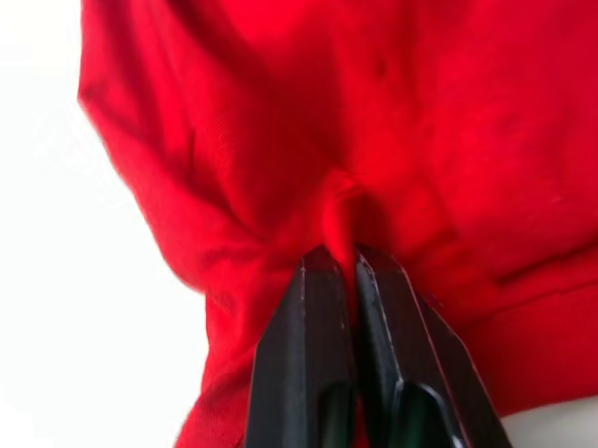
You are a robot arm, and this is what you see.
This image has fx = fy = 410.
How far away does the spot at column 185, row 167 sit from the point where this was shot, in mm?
Looks like 110mm.
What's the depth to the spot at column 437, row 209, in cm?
Roughly 9.2cm.
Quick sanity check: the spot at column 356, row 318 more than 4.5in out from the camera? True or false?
false
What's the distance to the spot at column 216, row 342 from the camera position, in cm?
Approximately 9.6cm.
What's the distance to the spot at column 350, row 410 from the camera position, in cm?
Roughly 6.0cm from the viewpoint.
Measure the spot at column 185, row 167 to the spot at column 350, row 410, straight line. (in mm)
It comes to 77mm.
